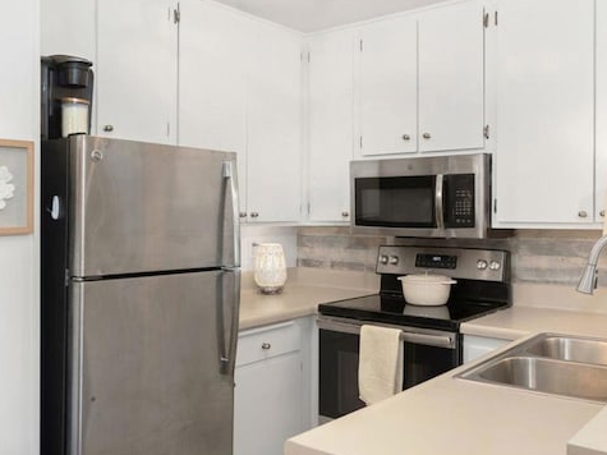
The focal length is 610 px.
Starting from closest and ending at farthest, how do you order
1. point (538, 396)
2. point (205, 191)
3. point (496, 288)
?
1. point (538, 396)
2. point (205, 191)
3. point (496, 288)

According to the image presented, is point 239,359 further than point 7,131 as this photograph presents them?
Yes

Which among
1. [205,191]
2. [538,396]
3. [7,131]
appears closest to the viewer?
[538,396]

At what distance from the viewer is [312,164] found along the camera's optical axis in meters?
3.49

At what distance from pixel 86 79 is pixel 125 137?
1.43ft

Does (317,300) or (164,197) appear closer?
(164,197)

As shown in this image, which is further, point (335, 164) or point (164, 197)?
point (335, 164)

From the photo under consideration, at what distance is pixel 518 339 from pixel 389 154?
1235 millimetres

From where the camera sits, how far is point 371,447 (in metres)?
1.19

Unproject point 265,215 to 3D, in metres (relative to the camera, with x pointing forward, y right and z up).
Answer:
(3.27, -0.20, 0.06)

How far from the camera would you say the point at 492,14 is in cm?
282

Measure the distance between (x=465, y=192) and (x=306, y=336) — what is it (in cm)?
105

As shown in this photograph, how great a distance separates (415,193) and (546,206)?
0.62 meters

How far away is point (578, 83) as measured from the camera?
2.59 m

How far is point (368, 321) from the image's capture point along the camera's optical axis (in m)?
2.83

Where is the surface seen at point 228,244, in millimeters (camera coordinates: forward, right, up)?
(2416, -296, -68)

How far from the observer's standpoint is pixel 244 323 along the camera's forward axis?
8.70ft

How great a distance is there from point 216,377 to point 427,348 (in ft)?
2.98

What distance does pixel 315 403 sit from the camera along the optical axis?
122 inches

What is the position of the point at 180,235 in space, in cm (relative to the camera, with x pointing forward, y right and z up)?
(225, -45, -3)

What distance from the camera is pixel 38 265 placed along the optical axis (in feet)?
6.48

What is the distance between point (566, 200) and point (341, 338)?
1.19 m

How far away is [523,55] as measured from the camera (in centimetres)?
273
